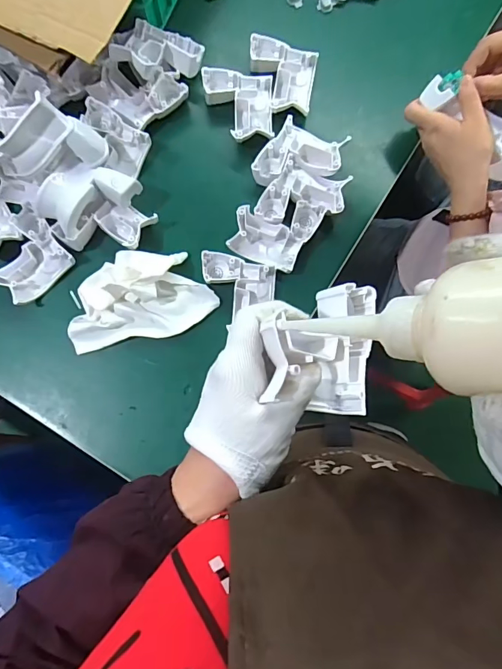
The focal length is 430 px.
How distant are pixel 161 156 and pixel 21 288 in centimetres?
25.3

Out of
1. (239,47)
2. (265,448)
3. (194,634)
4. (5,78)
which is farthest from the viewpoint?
(239,47)

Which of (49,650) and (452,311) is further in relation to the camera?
(49,650)

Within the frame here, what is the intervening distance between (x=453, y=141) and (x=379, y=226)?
0.276m

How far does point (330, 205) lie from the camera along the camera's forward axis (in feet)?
1.796

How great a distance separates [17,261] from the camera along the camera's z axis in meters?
0.536

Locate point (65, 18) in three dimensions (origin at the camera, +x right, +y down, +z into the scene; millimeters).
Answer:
(-211, -358, 488)

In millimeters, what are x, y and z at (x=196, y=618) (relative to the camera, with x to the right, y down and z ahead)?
(-24, 122, 185)

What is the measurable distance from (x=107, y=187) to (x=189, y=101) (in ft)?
0.609

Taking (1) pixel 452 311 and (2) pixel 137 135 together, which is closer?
(1) pixel 452 311

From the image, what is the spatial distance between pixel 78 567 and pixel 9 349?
364mm

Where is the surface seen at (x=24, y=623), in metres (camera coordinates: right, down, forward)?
(-0.139, 0.177, 0.263)

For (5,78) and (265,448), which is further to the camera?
(5,78)

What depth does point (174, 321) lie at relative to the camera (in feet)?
1.802

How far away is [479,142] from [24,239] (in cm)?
56.0

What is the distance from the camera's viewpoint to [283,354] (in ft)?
0.827

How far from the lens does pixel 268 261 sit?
21.86 inches

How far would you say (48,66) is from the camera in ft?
1.657

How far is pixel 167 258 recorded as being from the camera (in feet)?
1.750

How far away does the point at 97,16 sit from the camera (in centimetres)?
49.0

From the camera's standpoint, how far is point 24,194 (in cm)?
55.7

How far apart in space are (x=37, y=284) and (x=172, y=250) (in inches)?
6.99

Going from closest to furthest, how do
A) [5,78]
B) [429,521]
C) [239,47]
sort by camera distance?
[429,521], [5,78], [239,47]
